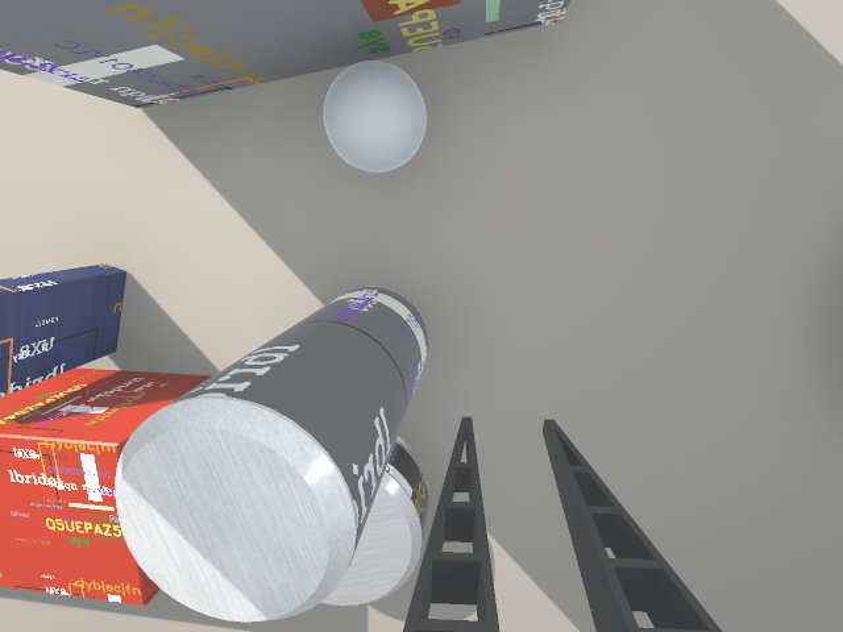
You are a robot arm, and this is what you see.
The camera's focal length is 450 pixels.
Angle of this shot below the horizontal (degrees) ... 74
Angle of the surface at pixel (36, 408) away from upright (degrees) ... 0
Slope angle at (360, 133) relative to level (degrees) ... 24
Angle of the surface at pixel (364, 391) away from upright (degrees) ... 0
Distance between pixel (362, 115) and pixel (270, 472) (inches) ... 4.9
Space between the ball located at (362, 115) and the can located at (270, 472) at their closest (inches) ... 2.0
